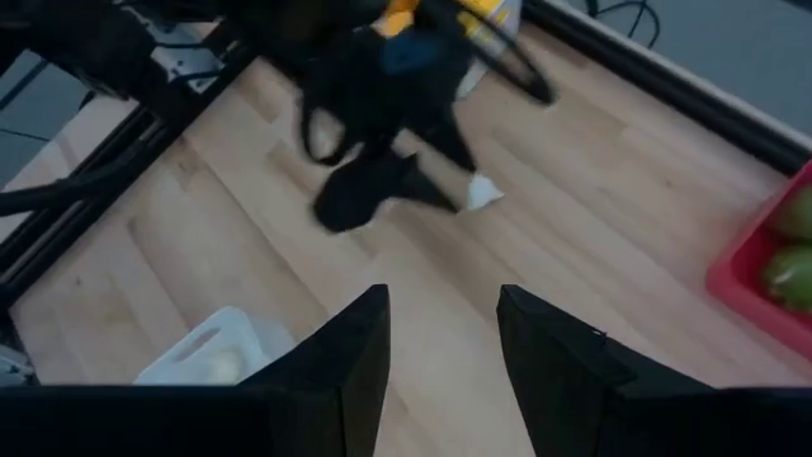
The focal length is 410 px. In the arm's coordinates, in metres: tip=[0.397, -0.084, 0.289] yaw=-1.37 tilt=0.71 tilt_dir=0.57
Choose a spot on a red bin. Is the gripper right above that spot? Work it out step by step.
Red bin: pixel (763, 258)
Going straight down, the gripper lands at: (516, 339)
Error right in the picture: about 0.199 m
Error up in the picture: about 0.061 m
Picture right, in the arm's axes = (cos(yaw), sin(yaw)) = (cos(-1.37), sin(-1.37)) = (0.199, -0.980)
Picture up, in the arm's axes = (-sin(yaw), cos(yaw)) = (0.980, 0.199)
Move = error right * picture right + error up * picture up = 0.199 * (0.199, -0.980) + 0.061 * (0.980, 0.199) = (0.099, -0.183) m
Goal = tip + move = (0.397, -0.084) + (0.099, -0.183) = (0.496, -0.267) m
Distance to move = sqrt(0.099^2 + (-0.183)^2) = 0.208 m
Lined up (within 0.02 m)? 0.208 >= 0.02, so no
